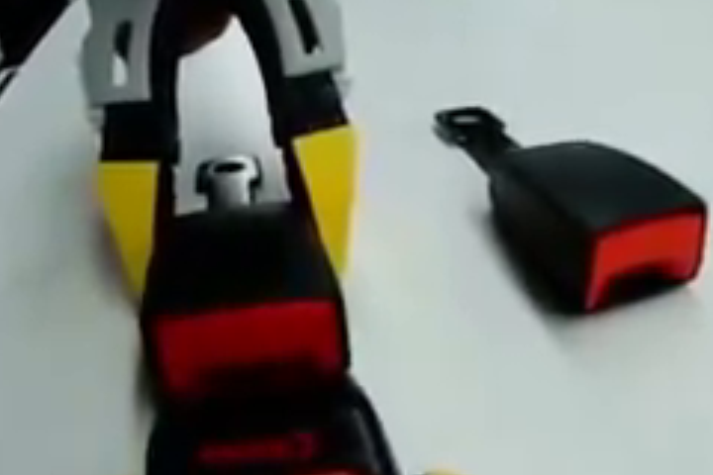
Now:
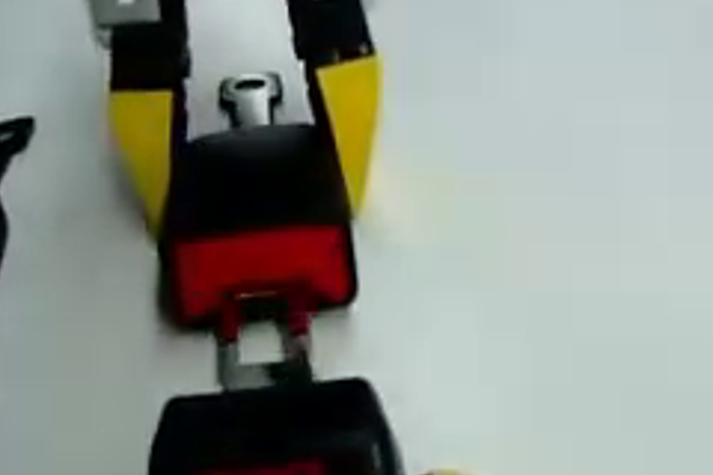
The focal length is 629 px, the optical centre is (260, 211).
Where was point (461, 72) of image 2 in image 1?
[641, 108]
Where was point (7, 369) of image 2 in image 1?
[394, 379]
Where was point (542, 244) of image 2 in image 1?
out of view
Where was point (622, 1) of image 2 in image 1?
out of view
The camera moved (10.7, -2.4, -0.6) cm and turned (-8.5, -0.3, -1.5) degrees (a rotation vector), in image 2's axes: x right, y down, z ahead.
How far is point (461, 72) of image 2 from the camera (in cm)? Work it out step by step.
Same point in image 1: (641, 108)
Lens distortion: too large to triangulate
Depth by eye ~ 27.3 cm
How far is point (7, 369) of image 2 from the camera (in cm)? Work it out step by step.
Same point in image 1: (394, 379)
Lens distortion: too large to triangulate
Depth by eye ~ 16.6 cm
